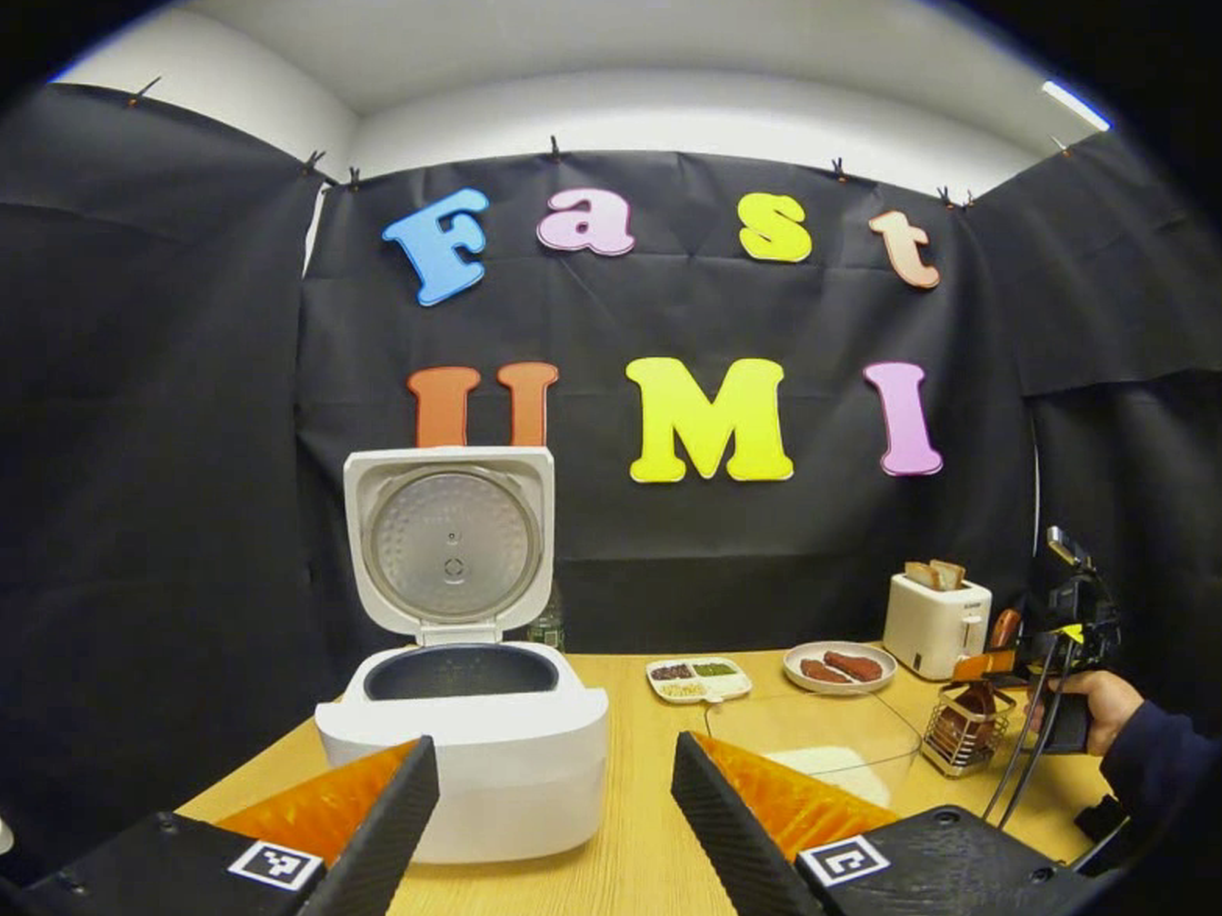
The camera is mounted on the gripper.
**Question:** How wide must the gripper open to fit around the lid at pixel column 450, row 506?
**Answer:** About 22.2 centimeters.

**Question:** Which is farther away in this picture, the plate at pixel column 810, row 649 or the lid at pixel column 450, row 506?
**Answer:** The plate.

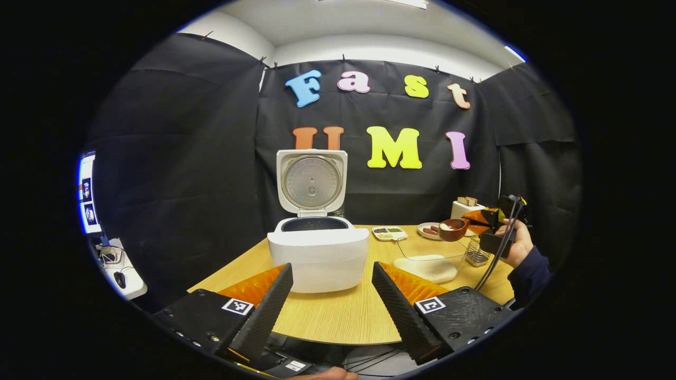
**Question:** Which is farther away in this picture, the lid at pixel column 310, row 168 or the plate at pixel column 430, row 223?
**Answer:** The plate.

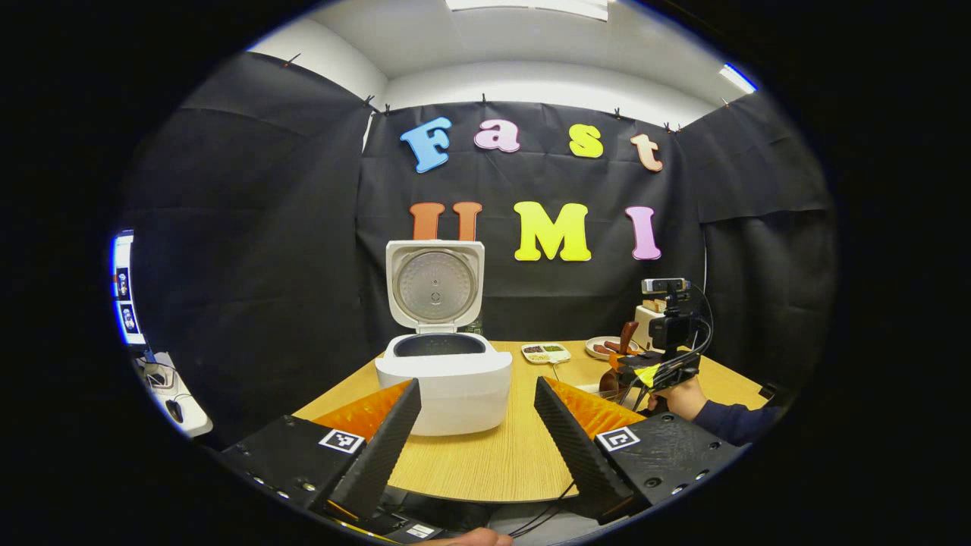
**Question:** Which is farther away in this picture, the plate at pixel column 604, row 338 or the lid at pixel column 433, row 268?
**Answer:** The plate.

